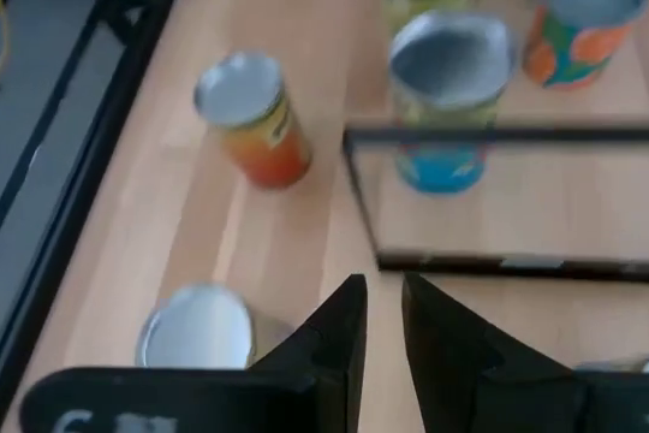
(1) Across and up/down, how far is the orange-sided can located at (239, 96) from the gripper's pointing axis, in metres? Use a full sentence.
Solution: The alignment correction needed for the orange-sided can located at (239, 96) in the gripper's own frame is 0.087 metres left and 0.044 metres up.
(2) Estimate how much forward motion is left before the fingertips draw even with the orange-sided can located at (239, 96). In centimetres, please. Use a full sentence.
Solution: The axial distance from the jaws to the orange-sided can located at (239, 96) is 19.5 centimetres.
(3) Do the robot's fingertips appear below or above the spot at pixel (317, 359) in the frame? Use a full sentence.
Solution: The robot's fingertips appear above the spot at pixel (317, 359) in the frame.
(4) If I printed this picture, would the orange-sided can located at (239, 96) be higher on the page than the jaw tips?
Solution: Yes.
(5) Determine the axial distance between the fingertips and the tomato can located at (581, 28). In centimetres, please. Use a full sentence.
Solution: The along-axis distance from the fingertips to the tomato can located at (581, 28) works out to 18.6 centimetres.
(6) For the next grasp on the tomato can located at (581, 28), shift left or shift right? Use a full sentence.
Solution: Measured against the claw, the tomato can located at (581, 28) lies right.
